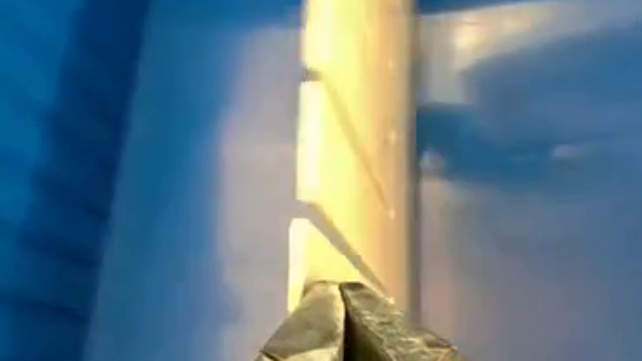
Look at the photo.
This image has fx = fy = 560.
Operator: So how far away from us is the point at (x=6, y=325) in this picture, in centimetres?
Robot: 25.7
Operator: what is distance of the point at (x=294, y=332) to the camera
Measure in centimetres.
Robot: 8.0
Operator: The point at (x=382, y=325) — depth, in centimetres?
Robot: 8.3
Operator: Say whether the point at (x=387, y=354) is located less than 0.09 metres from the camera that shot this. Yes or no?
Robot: yes
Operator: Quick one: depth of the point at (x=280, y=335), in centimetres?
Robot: 7.9
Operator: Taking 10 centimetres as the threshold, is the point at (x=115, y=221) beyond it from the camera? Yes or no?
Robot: yes
